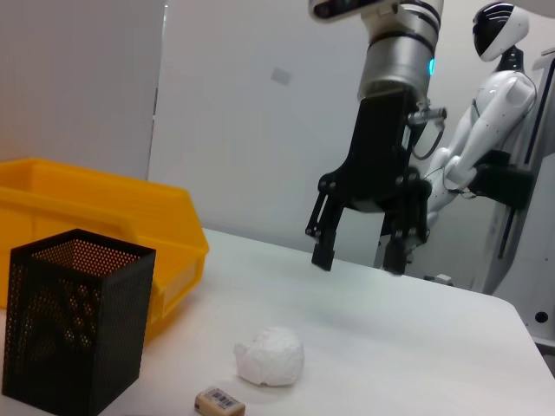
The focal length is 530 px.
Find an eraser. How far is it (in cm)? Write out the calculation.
Position in the image: (212, 402)
Edge pixels: (195, 401), (239, 401)
Size in pixels = 239 - 195 = 44 px
Actual size: about 3.3 cm
Depth = focal length * actual size / size in pixels = 530 * 3.3 / 44 = 39.8 cm
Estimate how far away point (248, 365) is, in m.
0.446
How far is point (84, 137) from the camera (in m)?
0.691
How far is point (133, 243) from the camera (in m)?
0.439
